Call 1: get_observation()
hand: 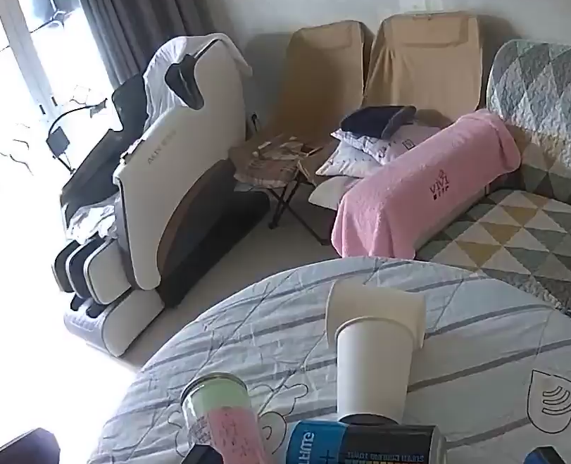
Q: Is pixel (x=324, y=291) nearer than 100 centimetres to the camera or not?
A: yes
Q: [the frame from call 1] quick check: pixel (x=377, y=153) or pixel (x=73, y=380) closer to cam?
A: pixel (x=377, y=153)
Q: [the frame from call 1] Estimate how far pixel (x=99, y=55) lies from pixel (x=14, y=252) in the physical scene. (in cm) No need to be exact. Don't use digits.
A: one hundred twenty-seven centimetres
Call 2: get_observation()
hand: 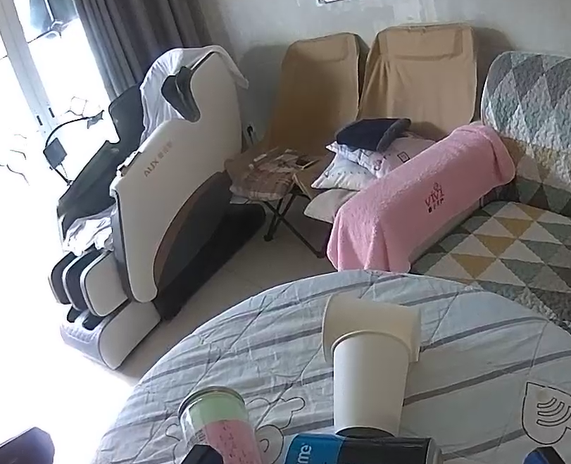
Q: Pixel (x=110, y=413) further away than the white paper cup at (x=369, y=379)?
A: yes
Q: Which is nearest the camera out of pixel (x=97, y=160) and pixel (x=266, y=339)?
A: pixel (x=266, y=339)
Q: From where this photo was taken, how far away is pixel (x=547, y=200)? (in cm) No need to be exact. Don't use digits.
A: one hundred eleven centimetres
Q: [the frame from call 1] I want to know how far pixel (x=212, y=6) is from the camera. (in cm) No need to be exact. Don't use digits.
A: two hundred forty-seven centimetres
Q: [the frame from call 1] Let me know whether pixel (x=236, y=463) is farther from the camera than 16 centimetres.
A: yes
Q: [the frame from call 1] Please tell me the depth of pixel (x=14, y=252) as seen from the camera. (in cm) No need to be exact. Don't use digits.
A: two hundred forty centimetres
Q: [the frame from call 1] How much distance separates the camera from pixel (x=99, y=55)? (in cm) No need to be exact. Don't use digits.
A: two hundred twenty-six centimetres
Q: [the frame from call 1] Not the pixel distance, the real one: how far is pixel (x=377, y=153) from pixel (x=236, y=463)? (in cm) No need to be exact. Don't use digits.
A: one hundred twenty-five centimetres
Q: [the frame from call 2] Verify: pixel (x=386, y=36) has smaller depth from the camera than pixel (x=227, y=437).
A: no
